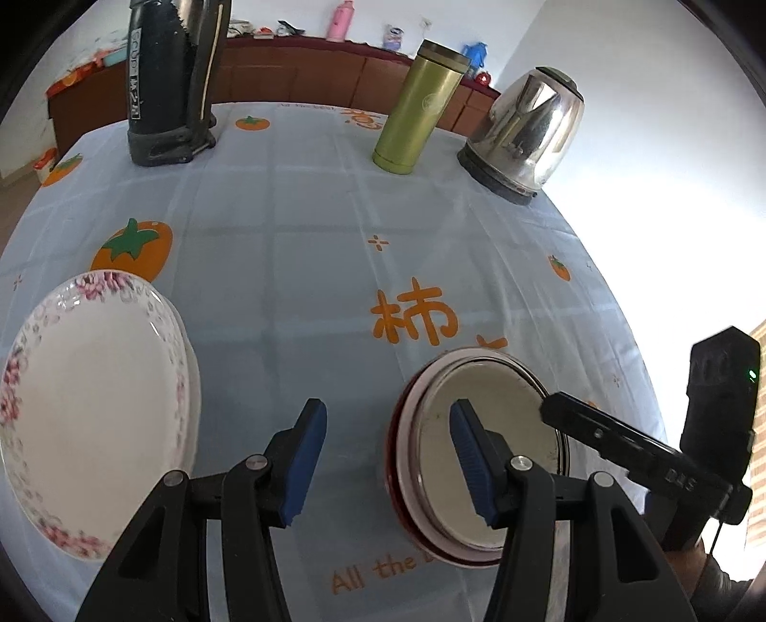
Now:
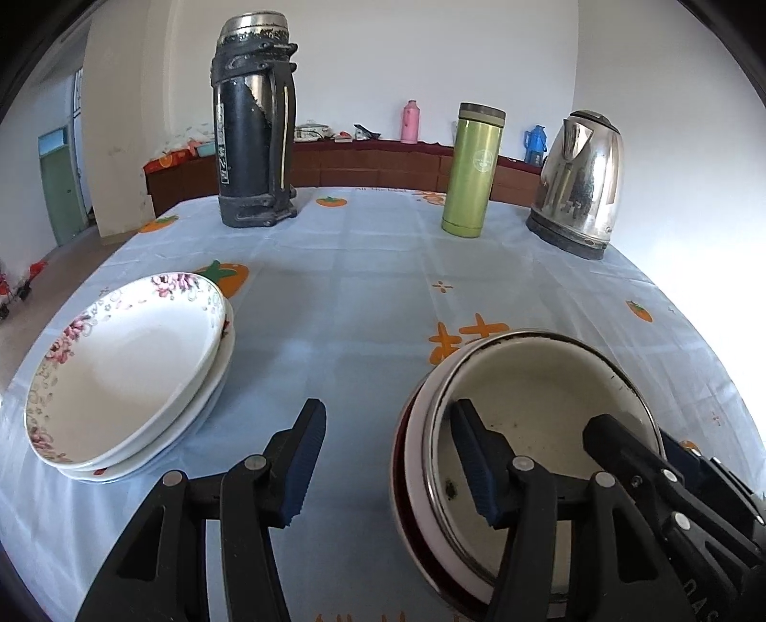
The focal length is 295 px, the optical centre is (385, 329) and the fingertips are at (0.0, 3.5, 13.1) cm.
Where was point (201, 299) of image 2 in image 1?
[139, 302]
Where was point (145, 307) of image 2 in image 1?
[76, 317]
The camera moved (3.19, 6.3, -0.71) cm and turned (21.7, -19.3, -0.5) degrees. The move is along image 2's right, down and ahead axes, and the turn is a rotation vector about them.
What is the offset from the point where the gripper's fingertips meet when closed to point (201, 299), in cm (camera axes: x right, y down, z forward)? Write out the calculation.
In image 1: (139, 302)
Lens distortion: large, but it has little effect on this depth
Corrected for the turn = (139, 302) rotated by (-21.7, 19.3, 0.5) degrees = (270, 410)
Disparity in y = 410 - 299 = 111 px
Pixels from centre = 410 - 329 = 81 px
Depth = (focal length * move down - pixels from centre * move ahead) / disparity = (295 * 6.3 - 81 * (-0.71)) / 111 = (1858.5 - (-57.51)) / 111 = 1916.01 / 111 = 17.3 cm
Right of the camera ≈ -12.6 cm
Down from the camera ≈ -2.0 cm
From the fingertips = (right, down, depth) - fingertips = (-12.6, -2.0, 17.3) - (0.0, 3.5, 13.1) = (-12.6, -5.5, 4.2) cm
Between the fingers? no
